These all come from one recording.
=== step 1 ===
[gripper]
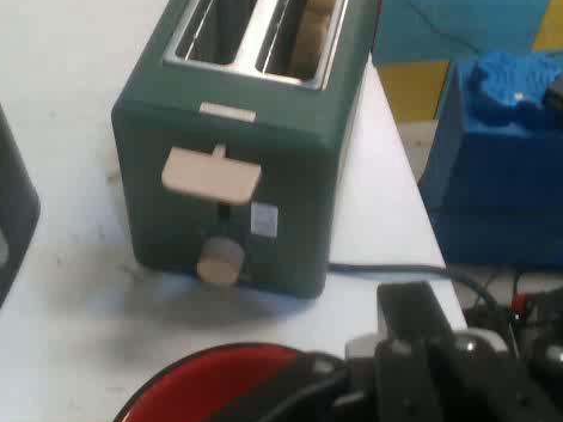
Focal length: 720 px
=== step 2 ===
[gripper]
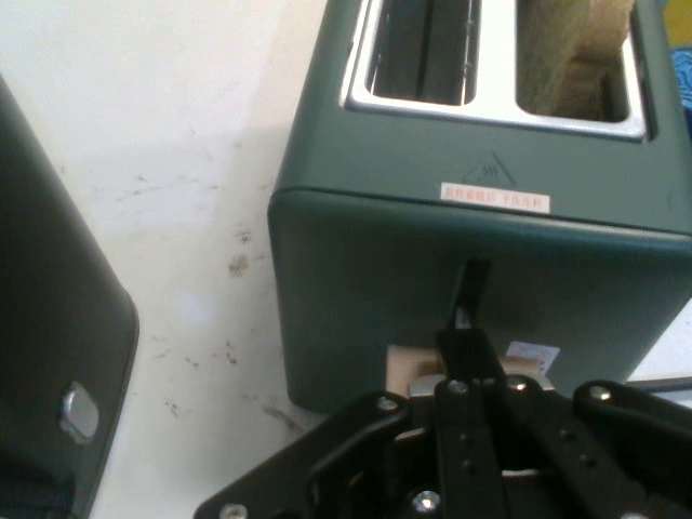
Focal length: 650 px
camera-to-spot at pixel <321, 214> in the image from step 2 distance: 19 cm
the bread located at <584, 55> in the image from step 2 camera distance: 22 cm
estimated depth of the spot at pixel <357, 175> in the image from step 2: 19 cm
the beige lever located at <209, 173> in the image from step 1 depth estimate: 38 cm
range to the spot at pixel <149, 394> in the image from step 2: 33 cm
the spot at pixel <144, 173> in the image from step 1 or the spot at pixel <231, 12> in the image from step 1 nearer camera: the spot at pixel <144, 173> in the image from step 1
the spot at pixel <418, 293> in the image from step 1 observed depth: 17 cm
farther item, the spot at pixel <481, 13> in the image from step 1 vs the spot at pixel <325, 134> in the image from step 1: the spot at pixel <481, 13> in the image from step 1
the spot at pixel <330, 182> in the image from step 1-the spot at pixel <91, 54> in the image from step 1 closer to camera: the spot at pixel <330, 182> in the image from step 1
